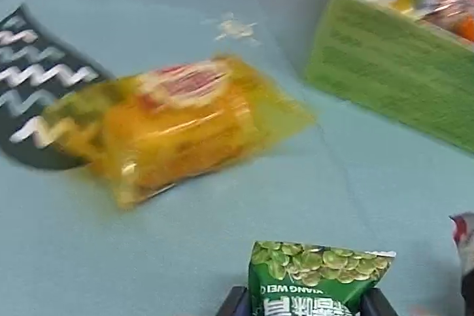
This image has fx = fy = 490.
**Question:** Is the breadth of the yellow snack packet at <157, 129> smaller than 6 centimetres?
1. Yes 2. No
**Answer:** 1

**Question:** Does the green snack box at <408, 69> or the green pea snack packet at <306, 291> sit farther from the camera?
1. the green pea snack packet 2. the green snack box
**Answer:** 2

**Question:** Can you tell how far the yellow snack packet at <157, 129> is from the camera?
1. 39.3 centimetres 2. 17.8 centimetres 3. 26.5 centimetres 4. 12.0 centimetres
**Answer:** 2

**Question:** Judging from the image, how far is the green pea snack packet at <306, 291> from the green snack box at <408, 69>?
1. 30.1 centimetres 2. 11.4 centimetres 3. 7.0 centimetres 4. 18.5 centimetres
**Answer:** 4

